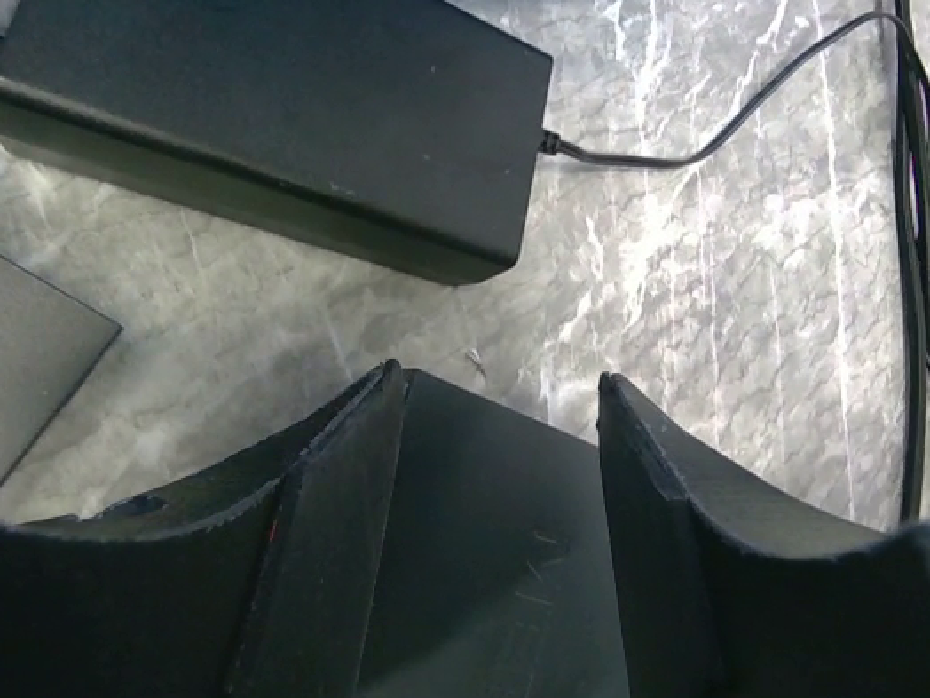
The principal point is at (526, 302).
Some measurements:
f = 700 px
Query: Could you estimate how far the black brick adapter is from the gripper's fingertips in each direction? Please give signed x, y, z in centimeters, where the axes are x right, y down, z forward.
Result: (-4.6, -5.7, -1.3)
